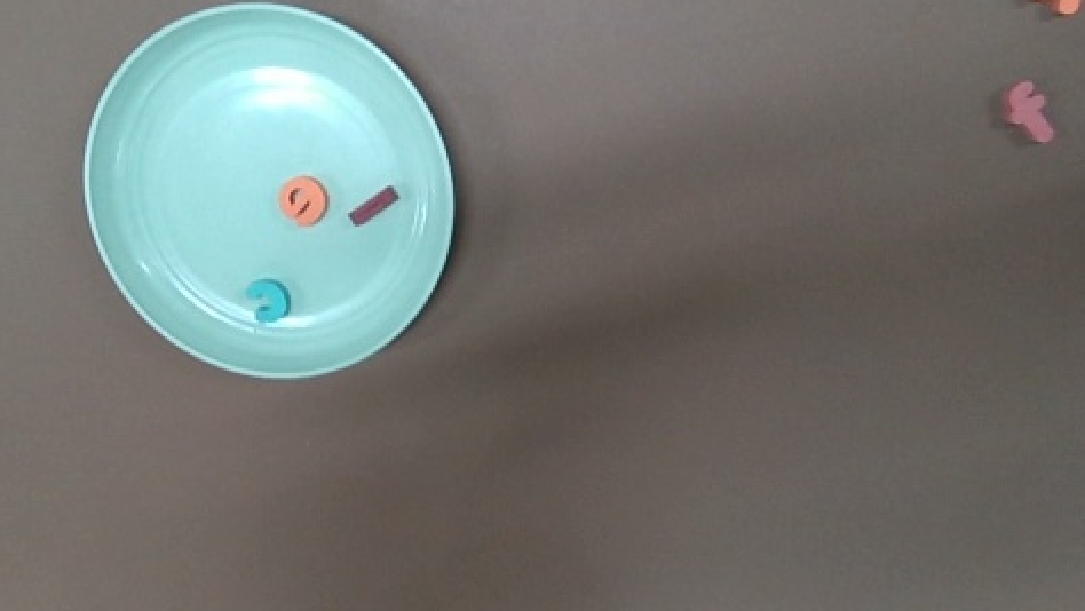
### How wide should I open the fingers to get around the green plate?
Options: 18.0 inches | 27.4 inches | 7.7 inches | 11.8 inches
7.7 inches

